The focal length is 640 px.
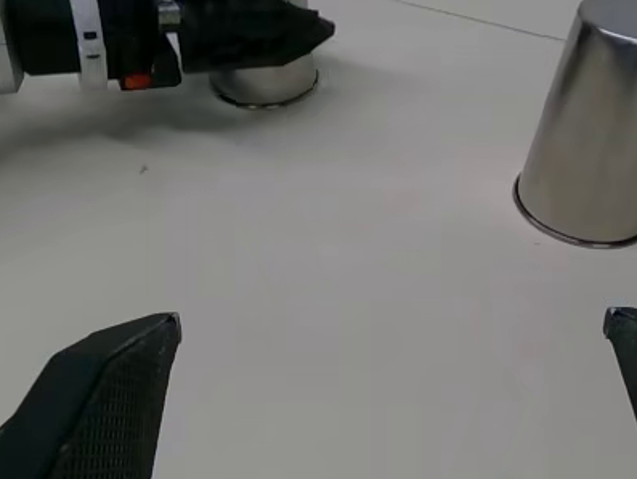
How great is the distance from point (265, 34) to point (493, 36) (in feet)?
0.53

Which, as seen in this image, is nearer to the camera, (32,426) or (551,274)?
(32,426)

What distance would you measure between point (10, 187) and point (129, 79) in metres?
0.07

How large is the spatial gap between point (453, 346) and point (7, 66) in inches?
8.59

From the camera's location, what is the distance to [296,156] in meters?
0.30

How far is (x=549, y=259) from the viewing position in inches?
9.57

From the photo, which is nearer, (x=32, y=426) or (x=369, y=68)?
(x=32, y=426)

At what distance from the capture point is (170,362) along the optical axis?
0.10m

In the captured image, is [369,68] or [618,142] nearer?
[618,142]

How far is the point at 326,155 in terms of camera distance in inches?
11.69

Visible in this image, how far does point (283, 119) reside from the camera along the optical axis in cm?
31.9

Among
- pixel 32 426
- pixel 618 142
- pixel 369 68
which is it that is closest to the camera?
pixel 32 426

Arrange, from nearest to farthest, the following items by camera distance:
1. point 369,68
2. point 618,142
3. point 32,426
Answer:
point 32,426 → point 618,142 → point 369,68

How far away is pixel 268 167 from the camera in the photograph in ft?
0.95

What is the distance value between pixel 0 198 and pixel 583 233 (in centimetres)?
24.2

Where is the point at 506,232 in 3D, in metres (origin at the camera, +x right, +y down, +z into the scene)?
(0.076, -0.003, 0.256)

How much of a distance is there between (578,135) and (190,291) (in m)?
0.15

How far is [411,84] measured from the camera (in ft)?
1.13

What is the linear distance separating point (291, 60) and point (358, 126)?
0.04 meters

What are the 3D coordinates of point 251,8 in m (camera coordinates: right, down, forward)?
(-0.030, -0.103, 0.289)

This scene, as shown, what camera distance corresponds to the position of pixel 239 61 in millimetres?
296

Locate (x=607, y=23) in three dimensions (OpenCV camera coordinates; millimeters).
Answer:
(97, -72, 213)

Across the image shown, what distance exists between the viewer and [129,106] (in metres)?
0.33
